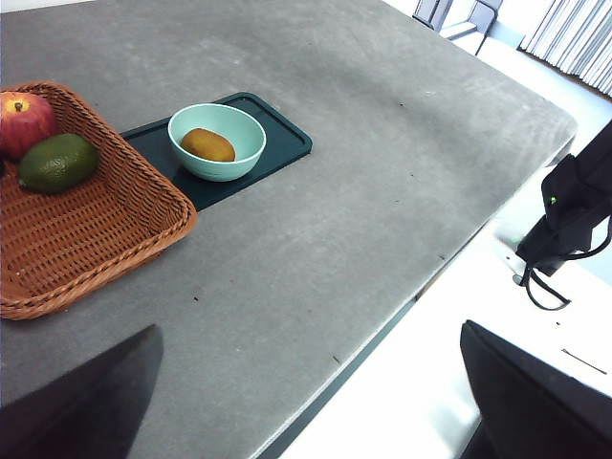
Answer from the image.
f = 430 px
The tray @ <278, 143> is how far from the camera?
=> Roughly 65 cm from the viewpoint.
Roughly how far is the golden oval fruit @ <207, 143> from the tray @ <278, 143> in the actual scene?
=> 14 cm or so.
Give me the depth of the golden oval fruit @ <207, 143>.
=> Looks like 54 cm.
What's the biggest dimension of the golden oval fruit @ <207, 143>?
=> It's about 7 cm long.
